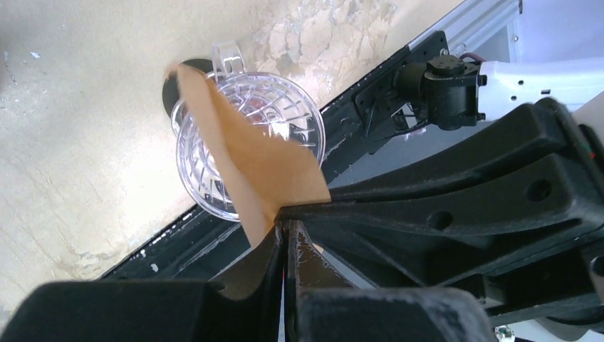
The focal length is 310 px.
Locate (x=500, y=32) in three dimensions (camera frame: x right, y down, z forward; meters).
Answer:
(0.367, -0.268, 0.573)

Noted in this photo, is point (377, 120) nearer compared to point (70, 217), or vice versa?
point (70, 217)

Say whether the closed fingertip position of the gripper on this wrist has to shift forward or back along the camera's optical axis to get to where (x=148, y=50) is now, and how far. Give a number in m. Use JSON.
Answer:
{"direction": "forward", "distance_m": 0.186}

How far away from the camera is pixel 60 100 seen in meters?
0.315

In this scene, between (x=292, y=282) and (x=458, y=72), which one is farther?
(x=458, y=72)

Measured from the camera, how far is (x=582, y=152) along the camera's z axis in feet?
0.332

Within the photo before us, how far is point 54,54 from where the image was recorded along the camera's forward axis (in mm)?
300

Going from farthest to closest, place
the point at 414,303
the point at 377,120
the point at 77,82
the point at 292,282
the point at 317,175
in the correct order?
1. the point at 377,120
2. the point at 77,82
3. the point at 317,175
4. the point at 292,282
5. the point at 414,303

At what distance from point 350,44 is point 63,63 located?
0.348 m

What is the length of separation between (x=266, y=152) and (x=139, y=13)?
0.895 ft

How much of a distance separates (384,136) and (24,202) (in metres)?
0.494

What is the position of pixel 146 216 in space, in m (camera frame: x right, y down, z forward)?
(-0.210, 0.056, 0.400)

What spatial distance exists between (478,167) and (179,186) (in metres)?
0.373

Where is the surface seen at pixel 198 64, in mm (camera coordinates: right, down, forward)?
(-127, -128, 358)

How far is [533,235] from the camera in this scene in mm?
100

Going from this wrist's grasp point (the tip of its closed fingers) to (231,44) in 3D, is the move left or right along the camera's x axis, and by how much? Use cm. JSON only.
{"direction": "left", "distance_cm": 8.1}

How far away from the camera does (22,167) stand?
12.62 inches

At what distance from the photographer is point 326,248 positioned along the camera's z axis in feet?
0.536

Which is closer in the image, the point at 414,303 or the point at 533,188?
the point at 414,303

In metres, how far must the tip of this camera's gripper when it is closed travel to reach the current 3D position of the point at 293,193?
0.016

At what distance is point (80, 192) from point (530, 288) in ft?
1.392

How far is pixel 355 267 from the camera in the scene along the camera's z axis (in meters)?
0.158

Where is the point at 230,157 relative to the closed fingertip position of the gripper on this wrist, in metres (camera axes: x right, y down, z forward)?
(-0.032, -0.034, 0.010)

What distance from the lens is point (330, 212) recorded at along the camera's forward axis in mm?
142

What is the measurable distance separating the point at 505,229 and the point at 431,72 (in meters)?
0.363

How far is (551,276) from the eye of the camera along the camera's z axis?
0.111 meters

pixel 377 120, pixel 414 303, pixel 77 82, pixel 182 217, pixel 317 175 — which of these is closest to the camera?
pixel 414 303
